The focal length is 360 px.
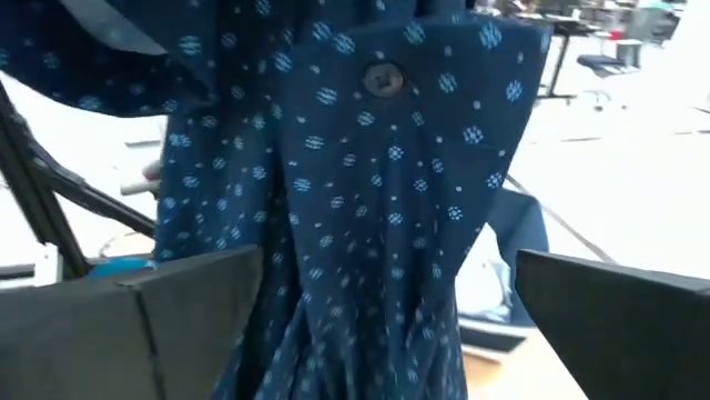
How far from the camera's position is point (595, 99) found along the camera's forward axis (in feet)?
15.780

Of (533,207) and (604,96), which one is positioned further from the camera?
(604,96)

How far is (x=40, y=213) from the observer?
50.5 cm

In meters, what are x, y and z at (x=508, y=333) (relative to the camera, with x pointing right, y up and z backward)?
(0.193, -0.167, -0.456)

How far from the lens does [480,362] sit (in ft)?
1.682

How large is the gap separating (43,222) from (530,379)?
2.375 feet

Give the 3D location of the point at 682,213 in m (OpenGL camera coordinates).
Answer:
(2.405, -0.083, -2.628)

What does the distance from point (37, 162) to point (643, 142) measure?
15.773ft

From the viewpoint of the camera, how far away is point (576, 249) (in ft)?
7.252

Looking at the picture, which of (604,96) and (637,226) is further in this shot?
(604,96)

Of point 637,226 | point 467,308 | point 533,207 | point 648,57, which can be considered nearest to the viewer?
point 467,308

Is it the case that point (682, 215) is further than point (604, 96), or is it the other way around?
point (604, 96)

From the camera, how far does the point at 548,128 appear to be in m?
3.968

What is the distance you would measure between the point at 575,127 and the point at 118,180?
176.87 inches

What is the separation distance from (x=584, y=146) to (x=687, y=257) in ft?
5.624

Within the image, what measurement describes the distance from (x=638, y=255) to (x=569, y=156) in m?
1.455

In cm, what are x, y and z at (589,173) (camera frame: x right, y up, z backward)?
(202.8, 24.9, -310.9)

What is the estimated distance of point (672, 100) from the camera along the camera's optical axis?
4457 millimetres

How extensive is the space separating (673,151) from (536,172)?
1737mm

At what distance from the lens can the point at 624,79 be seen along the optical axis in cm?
471.6

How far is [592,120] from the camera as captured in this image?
424.2 cm

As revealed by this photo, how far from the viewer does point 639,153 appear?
3513 millimetres

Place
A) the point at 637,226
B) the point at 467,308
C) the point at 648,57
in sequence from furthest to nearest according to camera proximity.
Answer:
the point at 648,57
the point at 637,226
the point at 467,308
